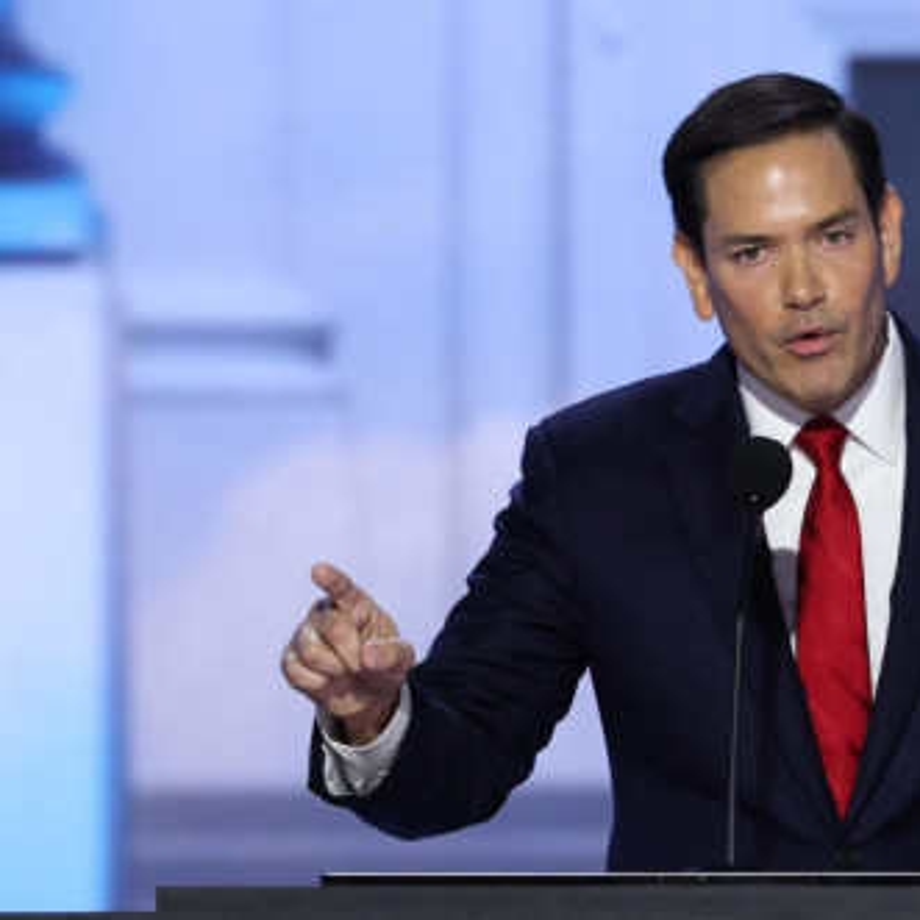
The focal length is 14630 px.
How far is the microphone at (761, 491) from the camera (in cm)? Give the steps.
Edges: (739, 443), (734, 866)
Physical span parallel to the image plane ≈ 28.2 cm
Span in the image = sqrt((739 - 734)^2 + (866 - 443)^2) = 423 px
Distance from the camera = focal length * physical span / span in the image = 14630 * 28.2 / 423 = 975.3 cm
